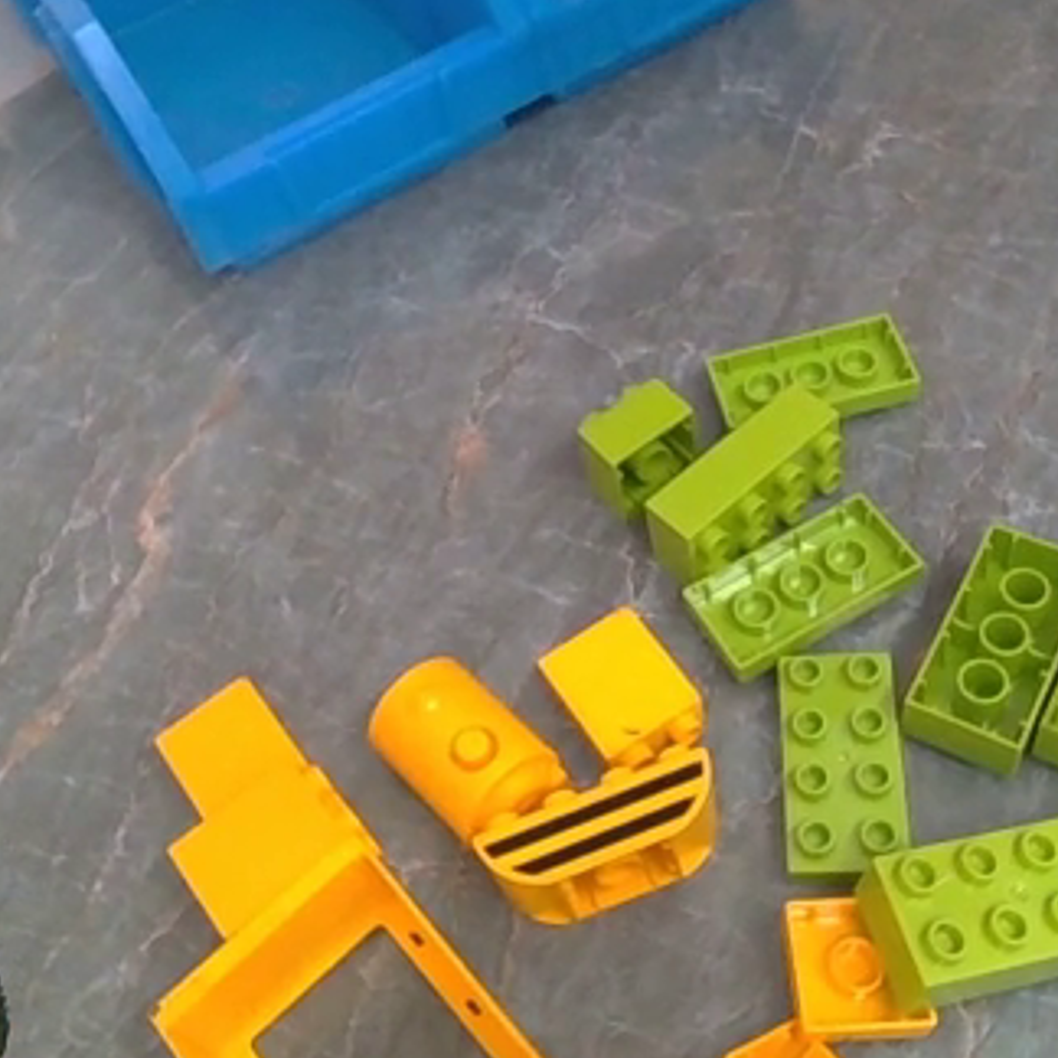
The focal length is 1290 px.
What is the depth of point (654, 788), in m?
0.328
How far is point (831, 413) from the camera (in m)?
0.388
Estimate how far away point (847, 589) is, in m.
0.379
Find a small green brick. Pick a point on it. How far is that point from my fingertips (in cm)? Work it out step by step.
Where the fingertips would meet: at (617, 965), depth: about 9.4 cm
Small green brick: at (1043, 902), depth: about 30.0 cm
Forward = object depth - fingertip depth = 30.0 - 9.4 = 20.6 cm
Right of the fingertips: about 10.3 cm
Down from the fingertips: about 6.2 cm
Distance = sqrt(forward^2 + right^2 + down^2) = sqrt(20.6^2 + 10.3^2 + 6.2^2) = 23.9 cm
